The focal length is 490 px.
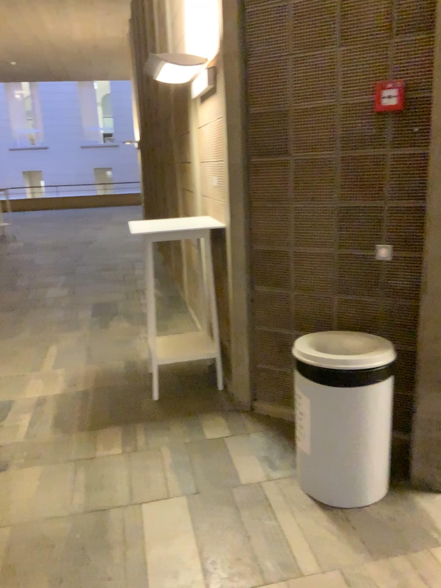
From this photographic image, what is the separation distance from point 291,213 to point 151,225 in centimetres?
95

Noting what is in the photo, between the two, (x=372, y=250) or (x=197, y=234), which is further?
(x=197, y=234)

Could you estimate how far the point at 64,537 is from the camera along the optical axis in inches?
84.8

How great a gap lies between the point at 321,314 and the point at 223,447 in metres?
0.94

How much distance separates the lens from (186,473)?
8.38 feet

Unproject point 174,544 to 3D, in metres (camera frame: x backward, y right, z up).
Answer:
(-2.09, -0.19, -1.09)

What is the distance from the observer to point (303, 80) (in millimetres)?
2531

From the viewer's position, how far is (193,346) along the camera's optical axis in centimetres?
374

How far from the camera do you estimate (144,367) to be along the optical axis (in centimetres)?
389

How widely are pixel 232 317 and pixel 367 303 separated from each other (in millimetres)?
840

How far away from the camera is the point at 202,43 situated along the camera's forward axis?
3068 mm

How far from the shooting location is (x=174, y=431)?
2955 millimetres

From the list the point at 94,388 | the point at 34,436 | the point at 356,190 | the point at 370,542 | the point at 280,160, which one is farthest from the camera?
the point at 94,388

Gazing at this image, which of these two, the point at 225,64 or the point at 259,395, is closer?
the point at 225,64

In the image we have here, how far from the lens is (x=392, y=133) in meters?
2.38

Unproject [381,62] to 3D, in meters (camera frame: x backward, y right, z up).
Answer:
(-2.33, 0.77, 1.07)

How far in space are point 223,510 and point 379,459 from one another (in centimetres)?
76

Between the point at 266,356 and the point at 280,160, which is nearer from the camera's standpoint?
the point at 280,160

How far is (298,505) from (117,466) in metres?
0.98

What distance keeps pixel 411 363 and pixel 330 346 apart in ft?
1.27

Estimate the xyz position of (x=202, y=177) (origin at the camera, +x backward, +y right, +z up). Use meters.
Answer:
(-3.55, -0.13, 0.80)

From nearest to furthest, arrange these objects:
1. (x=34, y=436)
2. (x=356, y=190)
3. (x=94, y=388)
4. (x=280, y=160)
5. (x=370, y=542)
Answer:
(x=370, y=542), (x=356, y=190), (x=280, y=160), (x=34, y=436), (x=94, y=388)

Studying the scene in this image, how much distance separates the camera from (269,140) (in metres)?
2.70
